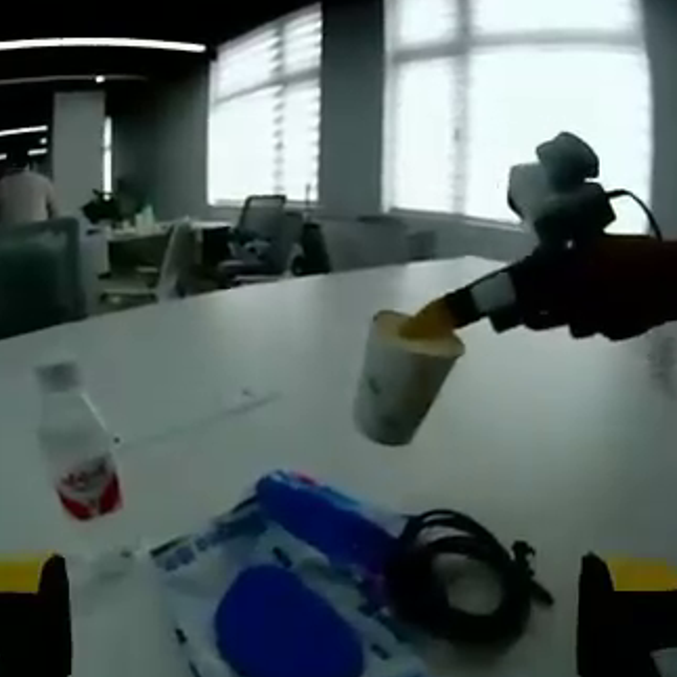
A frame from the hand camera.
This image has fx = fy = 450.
1. Any idea how wide the paper cup is? Roughly is fine. Write numbers in words.
fifty-six millimetres
2. the depth at the blue pouch? Roughly is fine. Write numbers in words.
three hundred thirty-eight millimetres
3. Guess how far the blue-and-white packet is from the lens. Roughly is fine. Write numbers in words.
two hundred forty millimetres
